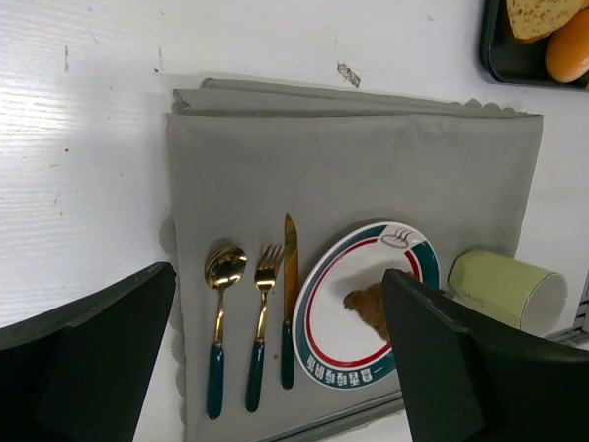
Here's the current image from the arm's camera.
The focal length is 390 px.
Q1. how much farther is the spot at column 307, row 101 compared to the spot at column 184, row 46
Give it in m. Just the number.
A1. 0.048

Q2. How do the spot at column 135, row 141 and the spot at column 343, row 359 compare, which is closer to the camera?
A2. spot at column 135, row 141

Q3. Between the spoon @ column 223, row 271 and the spot at column 343, row 368, what's closest to the camera?
A3. spoon @ column 223, row 271

Q4. What distance separates the spoon @ column 223, row 271 from the spot at column 184, row 46? Give it in m. Just the number.
A4. 0.186

Q5. From where this photo was taken, how far away is the spot at column 152, row 68? Give it in m. Just the number.
A5. 0.294

Q6. how far away is the spot at column 384, row 73 from the camera in this shot
Give it in m. Just the number.
A6. 0.393

Q7. Give an estimate of the distance between the spot at column 384, row 73 and the spot at column 307, row 101. Give it in m. Just the number.
A7. 0.099

Q8. How much distance lies between the spot at column 152, row 68 and the spot at column 343, row 368, point to point? Give it in m. Just the number.
A8. 0.362

